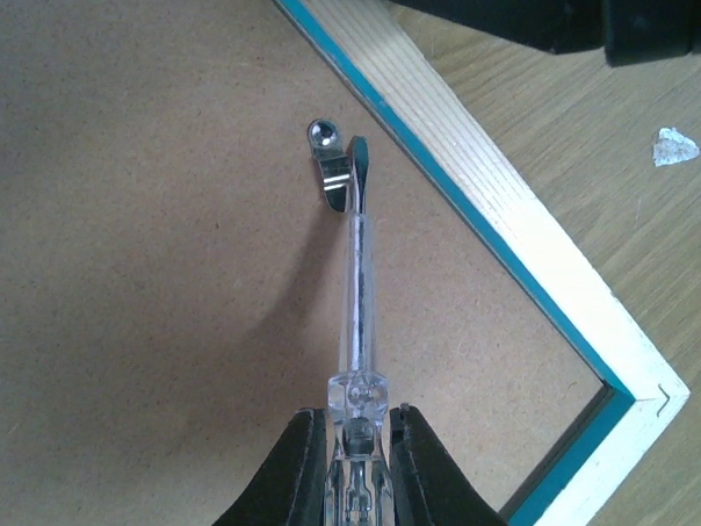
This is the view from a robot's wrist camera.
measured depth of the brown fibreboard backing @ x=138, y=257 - 11 centimetres
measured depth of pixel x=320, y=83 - 12 centimetres
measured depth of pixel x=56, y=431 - 11 centimetres
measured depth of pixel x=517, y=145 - 13 centimetres
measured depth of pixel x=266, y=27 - 11 centimetres
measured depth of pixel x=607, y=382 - 15 centimetres
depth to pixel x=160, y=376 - 11 centimetres
